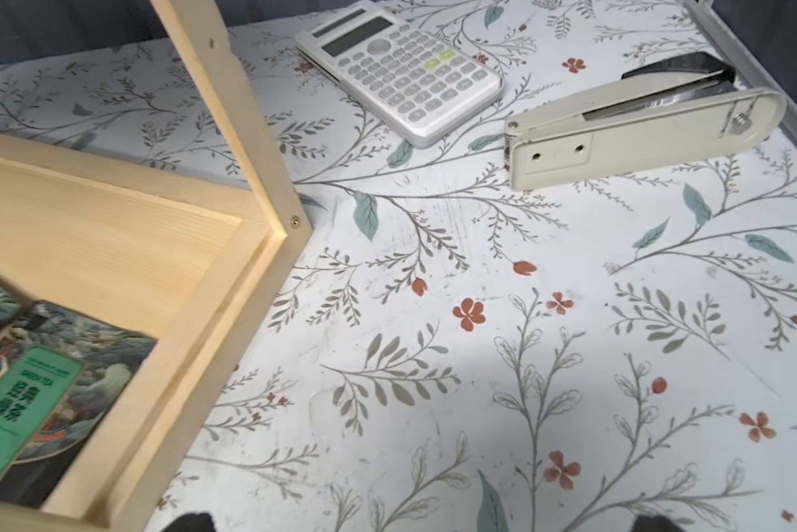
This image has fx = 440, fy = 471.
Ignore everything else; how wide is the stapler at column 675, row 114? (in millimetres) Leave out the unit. 61
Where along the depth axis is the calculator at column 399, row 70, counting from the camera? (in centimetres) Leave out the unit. 32.5
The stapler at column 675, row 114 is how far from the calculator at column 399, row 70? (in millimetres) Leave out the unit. 187
